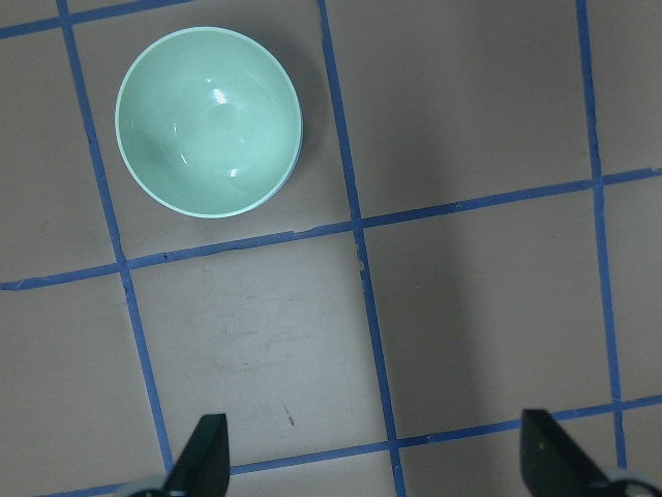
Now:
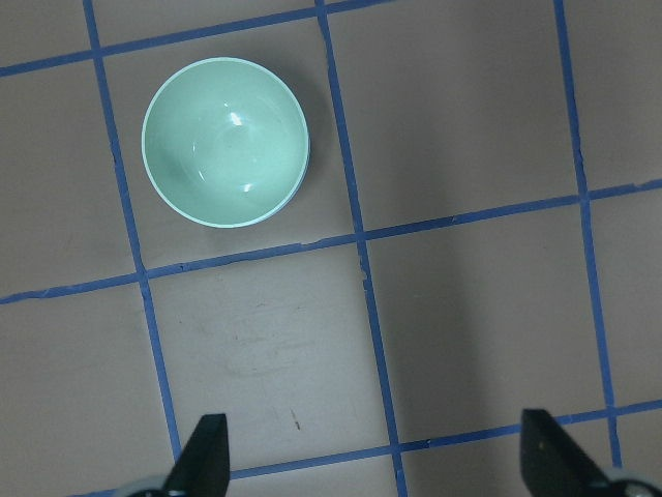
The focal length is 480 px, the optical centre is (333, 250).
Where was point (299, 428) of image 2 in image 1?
[293, 423]
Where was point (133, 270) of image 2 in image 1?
[113, 260]
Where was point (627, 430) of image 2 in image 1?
[633, 424]
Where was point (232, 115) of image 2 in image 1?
[216, 92]
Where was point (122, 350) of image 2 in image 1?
[104, 345]
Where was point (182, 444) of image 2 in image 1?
[174, 442]
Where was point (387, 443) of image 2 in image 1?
[384, 439]
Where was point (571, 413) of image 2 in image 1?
[576, 408]
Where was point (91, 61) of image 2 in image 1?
[59, 30]
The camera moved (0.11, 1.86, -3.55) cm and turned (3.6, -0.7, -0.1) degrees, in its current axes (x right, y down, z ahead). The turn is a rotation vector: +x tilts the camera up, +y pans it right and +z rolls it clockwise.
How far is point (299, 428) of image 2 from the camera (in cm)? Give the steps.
Same point in image 1: (293, 423)
Lens distortion: small
With the camera's turn undone = (293, 423) rotated by (-3.6, 0.7, 0.1) degrees = (298, 458)
Parallax in y = 458 - 428 = 30 px
Pixels from centre = 458 - 250 = 208 px
Depth = (focal length * move down - pixels from centre * move ahead) / parallax = (480 * 1.86 - 208 * (-3.55)) / 30 = (892.8 - (-738.4)) / 30 = 1631.2 / 30 = 54.4 cm
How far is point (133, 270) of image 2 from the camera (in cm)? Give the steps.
Same point in image 1: (113, 260)
Lens distortion: small
With the camera's turn undone = (113, 260) rotated by (-3.6, 0.7, 0.1) degrees = (119, 290)
Parallax in y = 290 - 270 = 20 px
Pixels from centre = 290 - 250 = 40 px
Depth = (focal length * move down - pixels from centre * move ahead) / parallax = (480 * 1.86 - 40 * (-3.55)) / 20 = (892.8 - (-142)) / 20 = 1034.8 / 20 = 51.7 cm
